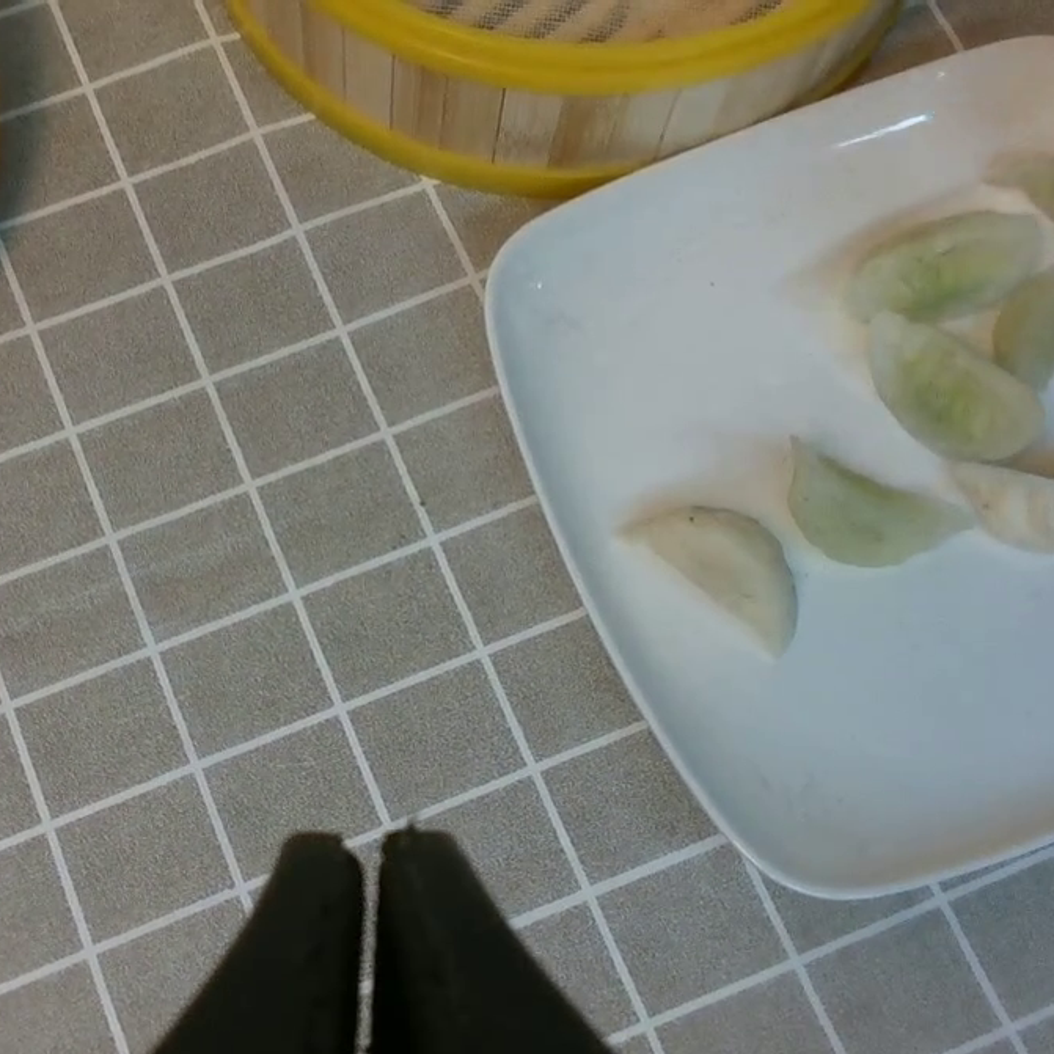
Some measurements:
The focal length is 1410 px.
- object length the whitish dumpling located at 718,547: 4.8 centimetres
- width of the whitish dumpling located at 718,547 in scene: 2.6 centimetres
